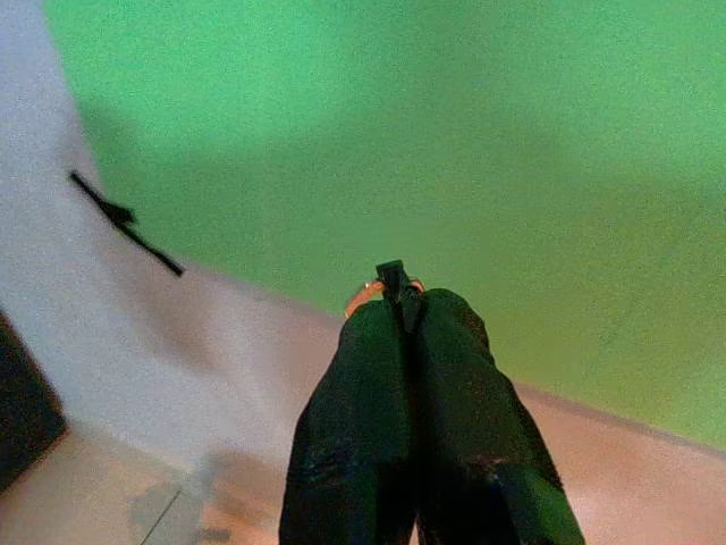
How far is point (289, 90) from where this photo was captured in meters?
0.25

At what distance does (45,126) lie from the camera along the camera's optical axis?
13.92 inches

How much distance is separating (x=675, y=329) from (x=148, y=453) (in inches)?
32.66

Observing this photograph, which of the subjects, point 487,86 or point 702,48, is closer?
point 702,48

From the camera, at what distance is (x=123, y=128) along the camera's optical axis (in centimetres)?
32.2

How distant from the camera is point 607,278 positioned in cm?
24.9

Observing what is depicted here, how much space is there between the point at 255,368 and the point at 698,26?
1.331ft

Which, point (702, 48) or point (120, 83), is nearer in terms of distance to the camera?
point (702, 48)

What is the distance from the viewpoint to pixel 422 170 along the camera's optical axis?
252mm

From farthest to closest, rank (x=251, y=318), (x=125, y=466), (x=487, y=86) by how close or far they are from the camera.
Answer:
(x=125, y=466) → (x=251, y=318) → (x=487, y=86)

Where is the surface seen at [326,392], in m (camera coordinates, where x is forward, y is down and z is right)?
(0.068, 0.018, -0.005)

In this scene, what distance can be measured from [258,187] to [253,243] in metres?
0.05

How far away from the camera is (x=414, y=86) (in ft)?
0.74

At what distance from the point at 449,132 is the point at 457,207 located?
0.04m

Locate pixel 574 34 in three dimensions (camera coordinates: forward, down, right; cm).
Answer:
(19.1, -9.7, 8.8)

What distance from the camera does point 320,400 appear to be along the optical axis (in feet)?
0.22

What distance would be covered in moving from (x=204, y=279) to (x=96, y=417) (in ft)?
1.88

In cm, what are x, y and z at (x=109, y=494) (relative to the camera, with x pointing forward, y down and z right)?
(78.6, 38.9, -43.5)

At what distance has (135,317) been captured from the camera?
486mm

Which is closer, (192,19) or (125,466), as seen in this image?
(192,19)

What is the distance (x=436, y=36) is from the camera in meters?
0.21

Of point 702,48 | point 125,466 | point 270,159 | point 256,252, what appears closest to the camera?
point 702,48

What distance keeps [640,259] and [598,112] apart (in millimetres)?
82
